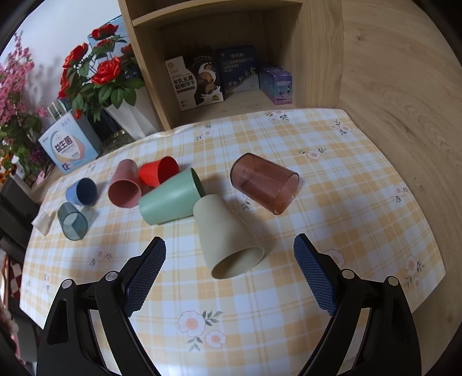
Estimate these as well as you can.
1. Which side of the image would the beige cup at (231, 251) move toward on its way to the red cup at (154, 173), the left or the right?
Left.
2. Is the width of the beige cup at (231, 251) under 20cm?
Yes.
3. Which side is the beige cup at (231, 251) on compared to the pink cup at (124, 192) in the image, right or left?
Right.
